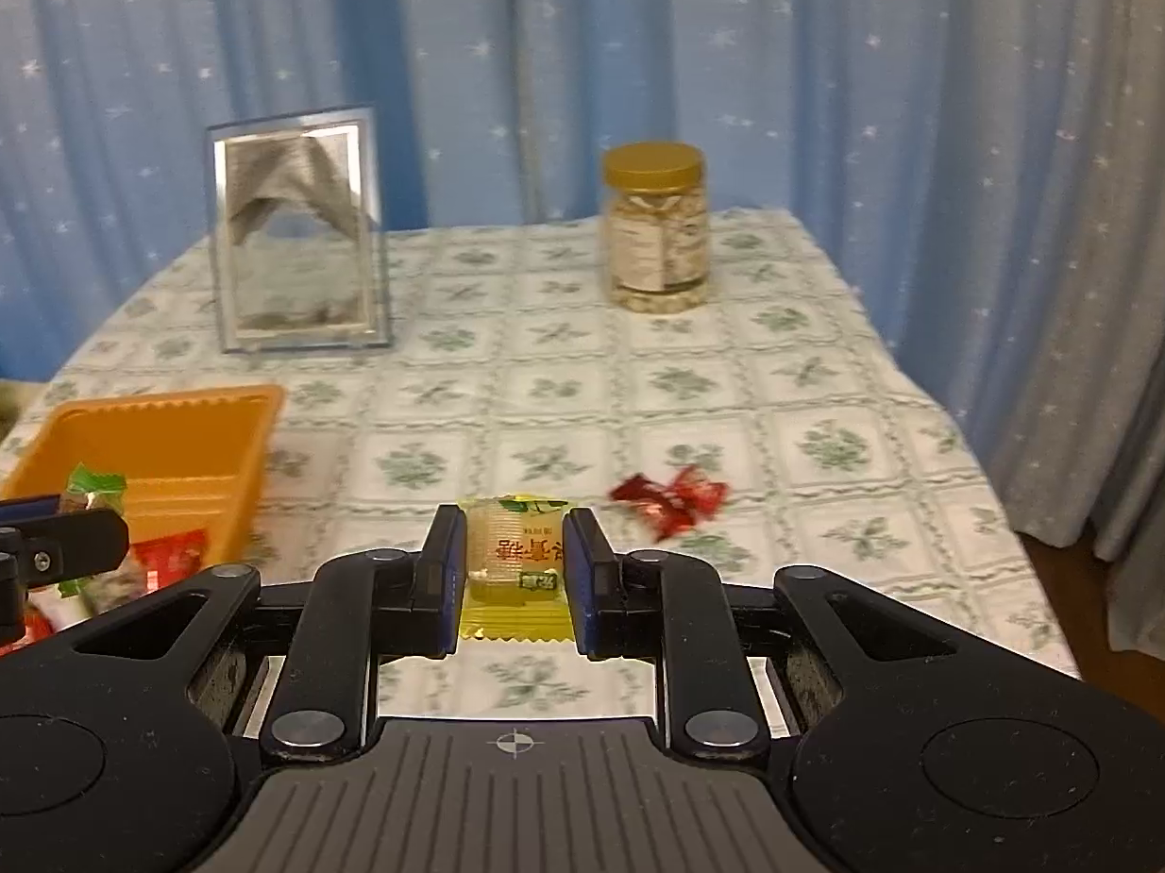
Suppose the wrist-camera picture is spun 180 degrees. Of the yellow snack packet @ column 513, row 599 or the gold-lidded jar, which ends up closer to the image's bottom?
the gold-lidded jar
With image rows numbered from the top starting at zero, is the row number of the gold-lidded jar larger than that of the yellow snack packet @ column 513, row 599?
no
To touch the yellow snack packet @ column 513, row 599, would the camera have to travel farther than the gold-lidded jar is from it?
no
